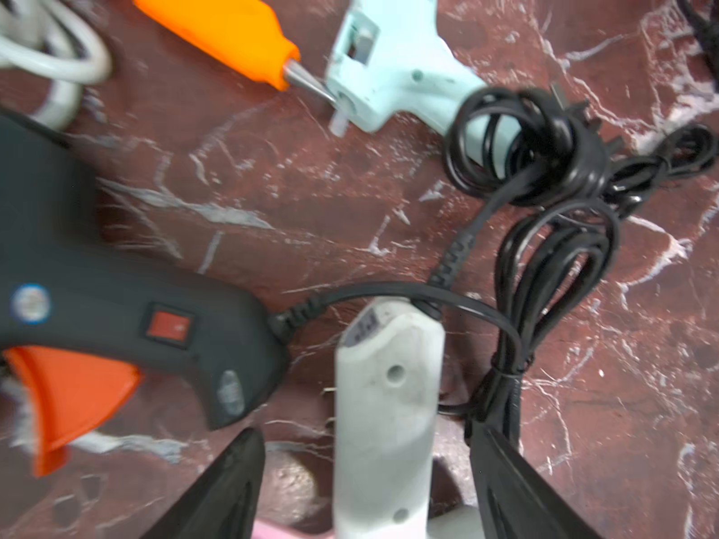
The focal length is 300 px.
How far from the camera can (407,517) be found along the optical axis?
0.10 m

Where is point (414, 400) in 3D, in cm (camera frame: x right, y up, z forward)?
(1.8, -3.9, 9.5)

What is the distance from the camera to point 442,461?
0.16 metres

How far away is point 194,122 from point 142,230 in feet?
0.18

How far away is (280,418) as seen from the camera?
0.15 metres

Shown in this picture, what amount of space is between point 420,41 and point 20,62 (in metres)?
0.16

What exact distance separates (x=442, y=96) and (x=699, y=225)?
197mm

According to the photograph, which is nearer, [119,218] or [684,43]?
[119,218]

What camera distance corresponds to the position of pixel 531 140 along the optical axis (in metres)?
0.11

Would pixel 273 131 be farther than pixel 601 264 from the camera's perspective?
Yes

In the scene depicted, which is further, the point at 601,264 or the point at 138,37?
the point at 138,37

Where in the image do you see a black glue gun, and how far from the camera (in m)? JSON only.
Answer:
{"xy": [77, 298], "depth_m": 0.098}

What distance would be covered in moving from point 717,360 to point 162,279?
12.30 inches

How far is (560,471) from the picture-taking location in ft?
0.55

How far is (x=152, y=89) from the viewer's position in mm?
146

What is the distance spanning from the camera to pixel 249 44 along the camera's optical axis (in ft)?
0.44

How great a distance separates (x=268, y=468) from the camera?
0.476 feet

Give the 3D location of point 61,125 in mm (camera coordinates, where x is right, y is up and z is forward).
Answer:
(-132, 60, 137)
